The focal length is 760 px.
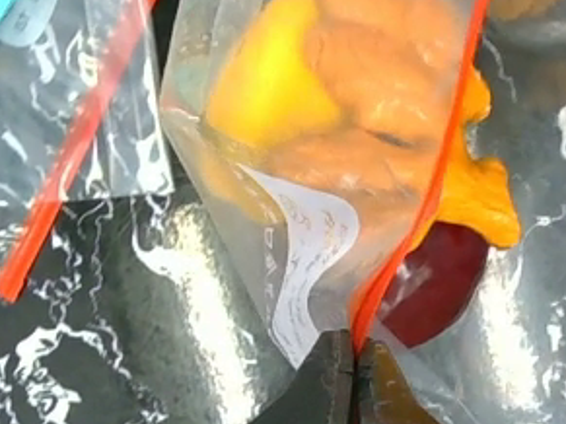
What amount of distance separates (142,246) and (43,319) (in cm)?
6.4

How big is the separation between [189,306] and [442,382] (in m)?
0.136

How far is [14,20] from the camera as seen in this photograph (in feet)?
1.245

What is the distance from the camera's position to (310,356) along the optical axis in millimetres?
133

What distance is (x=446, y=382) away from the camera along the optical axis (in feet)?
1.261

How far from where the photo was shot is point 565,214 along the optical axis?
372mm

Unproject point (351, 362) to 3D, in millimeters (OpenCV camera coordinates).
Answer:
(12, 26, 131)

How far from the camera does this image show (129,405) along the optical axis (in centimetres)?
39.8

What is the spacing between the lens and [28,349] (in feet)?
1.309

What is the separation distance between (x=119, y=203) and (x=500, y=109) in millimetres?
195

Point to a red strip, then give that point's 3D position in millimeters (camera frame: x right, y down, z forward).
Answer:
[113, 76], at (-80, -65, 381)

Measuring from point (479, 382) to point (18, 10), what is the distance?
0.954ft

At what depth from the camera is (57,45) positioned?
381 mm

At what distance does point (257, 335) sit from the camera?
0.389m

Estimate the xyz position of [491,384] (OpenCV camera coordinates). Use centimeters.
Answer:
(10.8, 9.0, 38.2)
